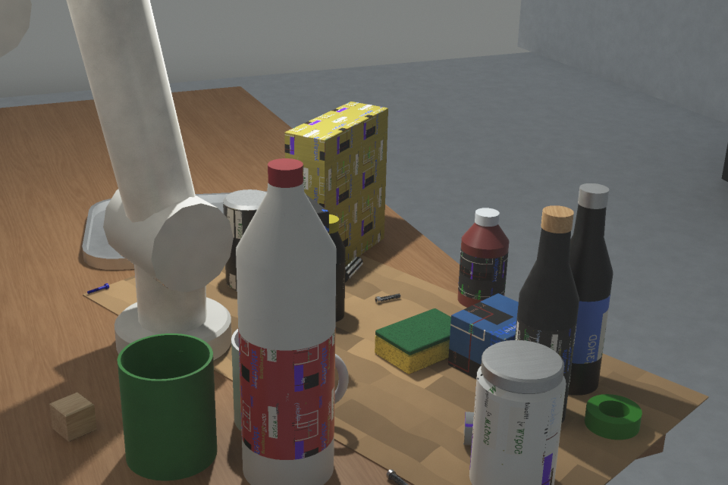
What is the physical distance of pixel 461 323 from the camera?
3.720ft

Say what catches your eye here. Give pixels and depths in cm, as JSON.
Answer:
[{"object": "bottle", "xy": [287, 336], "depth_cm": 88.0}, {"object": "bolt", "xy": [395, 477], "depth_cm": 96.6}]

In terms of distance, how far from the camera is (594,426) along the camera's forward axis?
1047 millimetres

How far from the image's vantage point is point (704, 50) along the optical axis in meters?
5.24

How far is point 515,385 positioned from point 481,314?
0.857 feet

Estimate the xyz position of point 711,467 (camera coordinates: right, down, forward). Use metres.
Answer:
(0.852, 0.553, 2.496)

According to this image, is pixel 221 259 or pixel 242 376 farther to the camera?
pixel 221 259

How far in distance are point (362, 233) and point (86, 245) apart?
0.39 meters

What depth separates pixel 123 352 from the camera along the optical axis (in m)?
0.97

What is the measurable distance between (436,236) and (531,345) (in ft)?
9.31

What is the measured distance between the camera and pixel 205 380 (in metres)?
0.95

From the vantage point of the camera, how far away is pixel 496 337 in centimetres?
110.0

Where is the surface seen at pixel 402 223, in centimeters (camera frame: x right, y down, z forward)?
(5.9, -3.0, 156.0)

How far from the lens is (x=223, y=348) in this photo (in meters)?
1.17

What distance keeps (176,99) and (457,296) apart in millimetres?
1046

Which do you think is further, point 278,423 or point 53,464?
point 53,464

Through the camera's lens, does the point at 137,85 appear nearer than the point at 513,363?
No

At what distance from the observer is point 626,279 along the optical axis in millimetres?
3471
